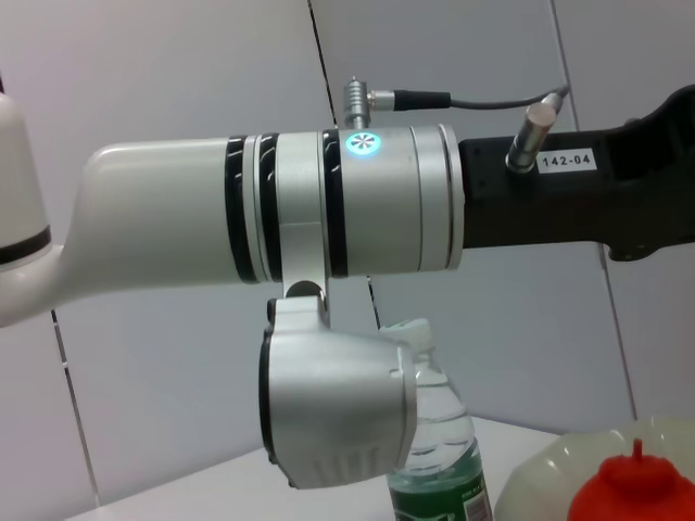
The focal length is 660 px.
Checking the spot at (344, 504) against the spot at (130, 361), the one with less depth is the spot at (344, 504).
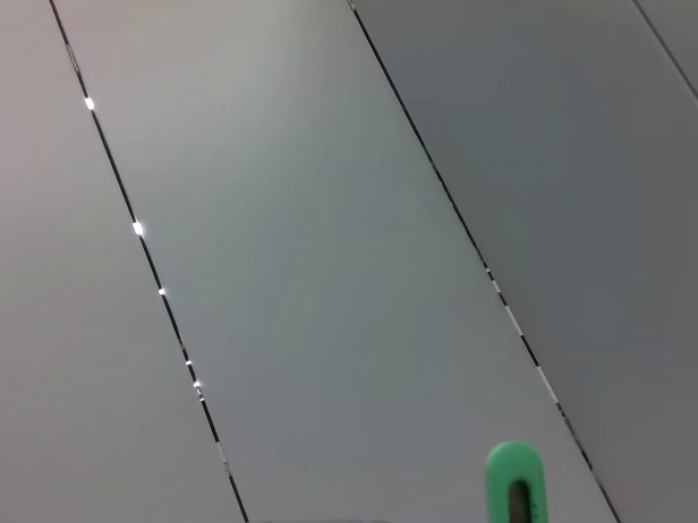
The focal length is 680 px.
Checking the spot at (652, 383) against the spot at (452, 291), the one with less depth is the spot at (652, 383).
